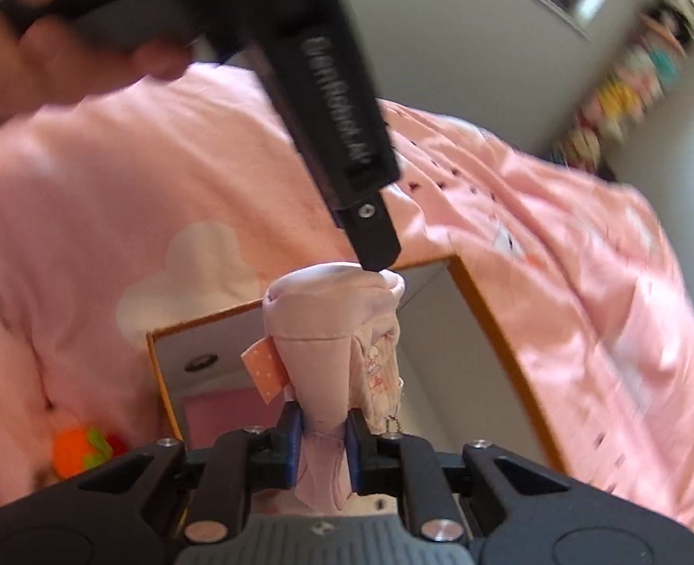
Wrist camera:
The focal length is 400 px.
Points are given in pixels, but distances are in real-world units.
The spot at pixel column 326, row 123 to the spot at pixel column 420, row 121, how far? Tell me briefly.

Straight line: 55.1 centimeters.

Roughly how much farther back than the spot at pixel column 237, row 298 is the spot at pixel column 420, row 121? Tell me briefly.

Just about 29.6 centimeters.

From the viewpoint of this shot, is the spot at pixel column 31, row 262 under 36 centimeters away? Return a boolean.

true

